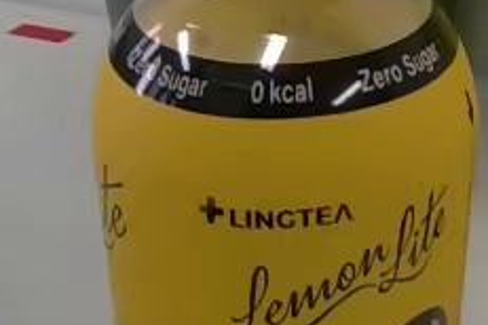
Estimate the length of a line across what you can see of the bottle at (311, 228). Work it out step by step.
Real span ≈ 5.7 cm
Endpoints: (104, 228), (467, 228)
Apparent span = 467 - 104 = 363 px
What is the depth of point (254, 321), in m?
0.118
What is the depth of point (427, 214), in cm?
11.9
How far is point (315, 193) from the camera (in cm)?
11.0
